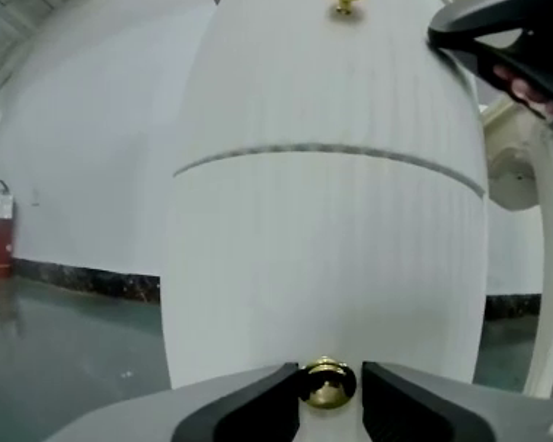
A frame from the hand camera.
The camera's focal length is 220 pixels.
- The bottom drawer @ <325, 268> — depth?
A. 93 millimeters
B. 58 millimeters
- A.
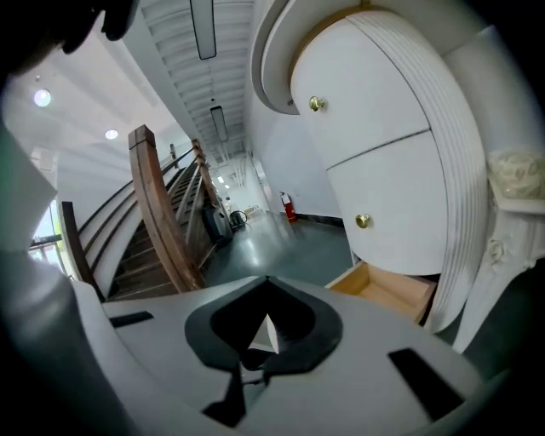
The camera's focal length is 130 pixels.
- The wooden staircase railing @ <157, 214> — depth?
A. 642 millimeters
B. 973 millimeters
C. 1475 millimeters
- A.
